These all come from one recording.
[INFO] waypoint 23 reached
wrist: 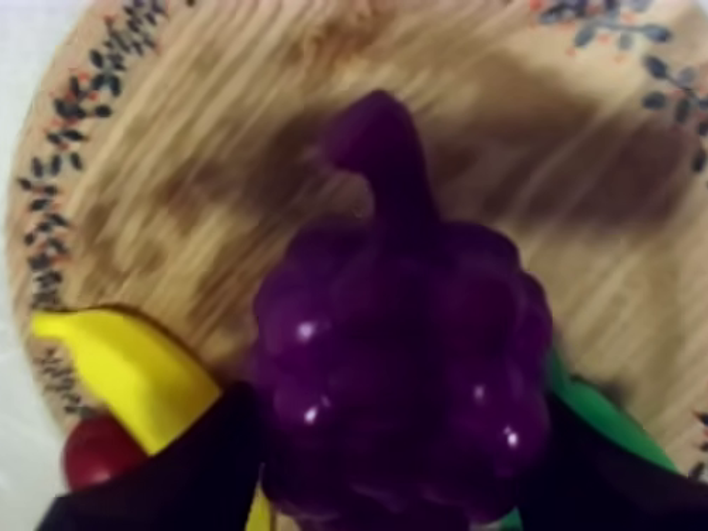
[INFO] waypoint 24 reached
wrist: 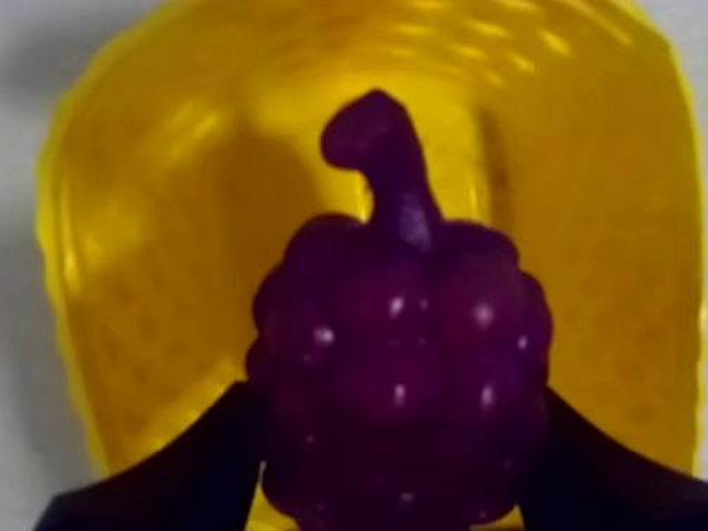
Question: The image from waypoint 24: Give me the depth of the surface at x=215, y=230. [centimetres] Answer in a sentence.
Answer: The camera sees the surface at x=215, y=230 at a depth of 24.2 cm.

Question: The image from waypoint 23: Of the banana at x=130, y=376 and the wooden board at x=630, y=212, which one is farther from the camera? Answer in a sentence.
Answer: Looking at the wooden board at x=630, y=212 and the banana at x=130, y=376, the one further back is the banana.

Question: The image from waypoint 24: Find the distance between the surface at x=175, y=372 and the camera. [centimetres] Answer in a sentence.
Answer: The surface at x=175, y=372 appears at a camera distance of 20.6 cm.

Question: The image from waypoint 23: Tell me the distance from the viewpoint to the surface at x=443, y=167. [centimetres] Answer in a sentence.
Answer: In camera coordinates, the surface at x=443, y=167 has a depth of 17.2 cm.

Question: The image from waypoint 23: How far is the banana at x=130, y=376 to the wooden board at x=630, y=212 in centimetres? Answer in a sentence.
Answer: The direct distance between the banana at x=130, y=376 and the wooden board at x=630, y=212 works out to 18.4 cm.

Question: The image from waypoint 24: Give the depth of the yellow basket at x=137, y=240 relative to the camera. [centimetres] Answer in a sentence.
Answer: The yellow basket at x=137, y=240 has a depth from the camera of 18.8 cm.

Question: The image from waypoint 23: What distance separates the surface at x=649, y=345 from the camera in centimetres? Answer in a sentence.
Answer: Relative to the camera, the surface at x=649, y=345 sits at a depth of 17.2 cm.

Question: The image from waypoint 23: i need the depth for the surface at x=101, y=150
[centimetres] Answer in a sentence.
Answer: The estimated depth of the surface at x=101, y=150 from the camera is 18.8 cm.

